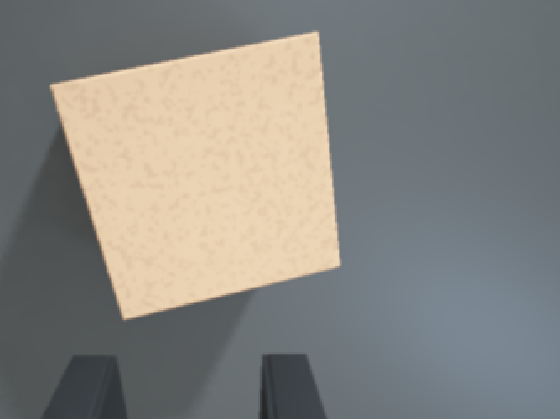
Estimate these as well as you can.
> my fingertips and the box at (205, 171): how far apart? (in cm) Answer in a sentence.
Measured at the fingertips, my distance to the box is 10.2 cm.
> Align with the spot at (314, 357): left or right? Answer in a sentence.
To bring the tool in line with the spot at (314, 357), nudge it right.
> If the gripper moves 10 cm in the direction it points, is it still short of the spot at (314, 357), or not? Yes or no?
yes
